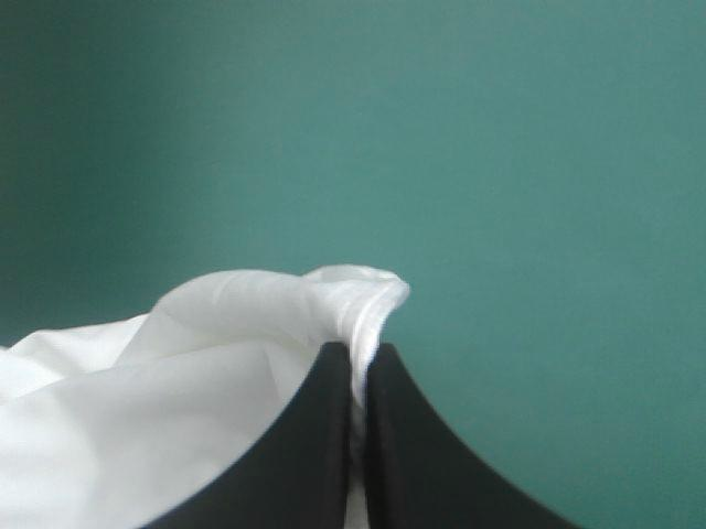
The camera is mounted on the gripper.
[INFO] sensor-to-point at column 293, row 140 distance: 32 centimetres
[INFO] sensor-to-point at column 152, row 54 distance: 32 centimetres
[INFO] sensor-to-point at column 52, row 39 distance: 32 centimetres
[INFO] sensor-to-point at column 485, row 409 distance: 29 centimetres
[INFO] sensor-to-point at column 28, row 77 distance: 31 centimetres
